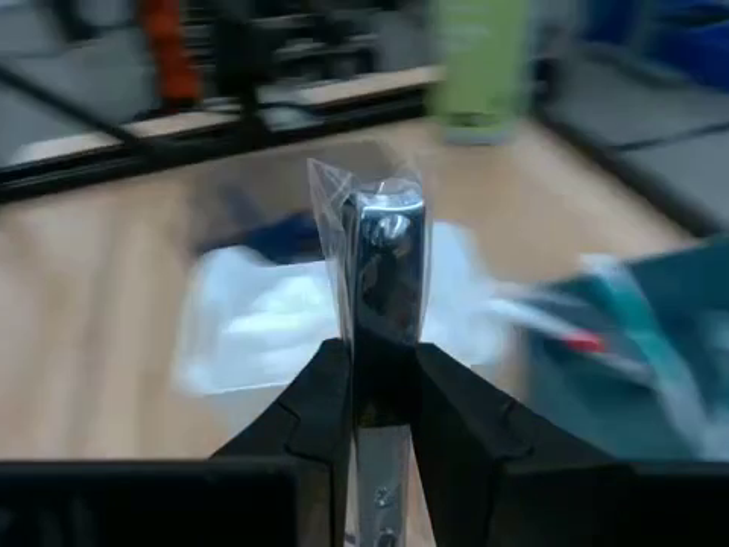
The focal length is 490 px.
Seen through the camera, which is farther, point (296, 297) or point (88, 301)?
point (88, 301)

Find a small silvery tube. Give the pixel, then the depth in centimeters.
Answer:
(383, 251), 9.4 centimeters

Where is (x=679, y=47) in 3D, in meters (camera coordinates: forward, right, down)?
(2.691, 1.648, -1.185)

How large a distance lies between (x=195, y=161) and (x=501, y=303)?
1.630 feet

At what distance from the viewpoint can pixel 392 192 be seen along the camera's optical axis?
0.314 ft

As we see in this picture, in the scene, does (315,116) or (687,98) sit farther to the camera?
(687,98)

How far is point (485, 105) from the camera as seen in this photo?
0.597m

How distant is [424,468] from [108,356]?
0.399 meters

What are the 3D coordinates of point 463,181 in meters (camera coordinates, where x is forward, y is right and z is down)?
(0.575, 0.113, -0.106)

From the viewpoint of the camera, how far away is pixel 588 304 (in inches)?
13.45

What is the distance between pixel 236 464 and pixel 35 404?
17.23 inches

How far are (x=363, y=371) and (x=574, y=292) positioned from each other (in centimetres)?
27.6

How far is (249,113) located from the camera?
63.6 centimetres

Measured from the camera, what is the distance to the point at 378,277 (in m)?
0.095

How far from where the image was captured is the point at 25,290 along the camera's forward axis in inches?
19.18

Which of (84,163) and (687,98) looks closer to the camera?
(84,163)

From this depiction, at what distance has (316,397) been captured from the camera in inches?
2.97

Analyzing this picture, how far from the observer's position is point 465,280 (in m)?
0.361
